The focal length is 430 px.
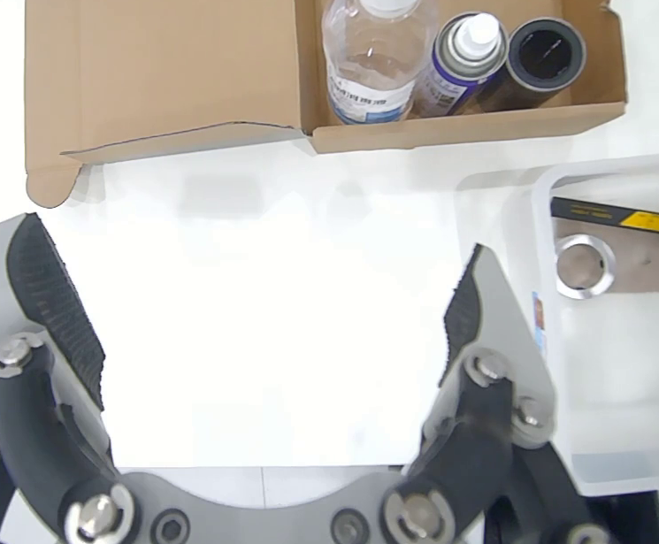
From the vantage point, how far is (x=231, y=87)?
1.006ft

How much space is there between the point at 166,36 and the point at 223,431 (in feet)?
1.139

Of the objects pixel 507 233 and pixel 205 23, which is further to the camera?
pixel 507 233

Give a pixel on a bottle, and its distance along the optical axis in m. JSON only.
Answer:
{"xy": [377, 29], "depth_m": 0.207}

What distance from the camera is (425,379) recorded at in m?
0.374

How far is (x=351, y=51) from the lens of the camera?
0.226 meters

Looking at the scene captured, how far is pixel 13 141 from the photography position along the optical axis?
37.7 cm

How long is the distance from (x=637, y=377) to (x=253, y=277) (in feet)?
1.053

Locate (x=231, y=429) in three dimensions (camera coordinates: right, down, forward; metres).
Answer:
(-0.089, 0.142, 0.387)

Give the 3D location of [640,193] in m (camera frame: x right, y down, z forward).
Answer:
(0.246, -0.062, 0.351)

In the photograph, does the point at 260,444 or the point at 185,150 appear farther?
the point at 260,444

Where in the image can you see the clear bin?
(640,379)

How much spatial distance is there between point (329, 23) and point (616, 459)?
39.6cm

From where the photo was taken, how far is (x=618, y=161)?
345 mm

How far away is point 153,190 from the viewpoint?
374 mm

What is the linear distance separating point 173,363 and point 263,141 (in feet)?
0.714

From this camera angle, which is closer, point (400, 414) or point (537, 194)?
point (537, 194)

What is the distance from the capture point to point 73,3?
33.7 cm

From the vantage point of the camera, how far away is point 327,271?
0.371 meters
